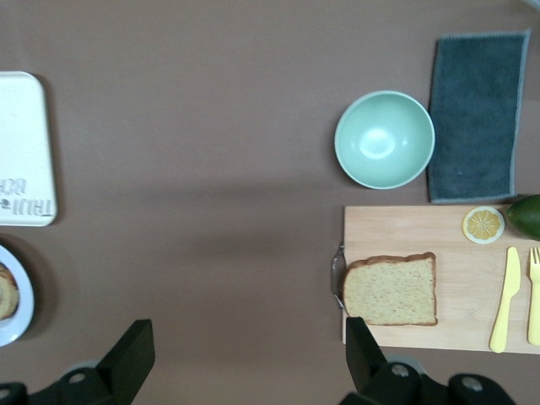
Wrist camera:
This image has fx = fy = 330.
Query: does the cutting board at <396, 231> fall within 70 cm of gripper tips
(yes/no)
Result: Yes
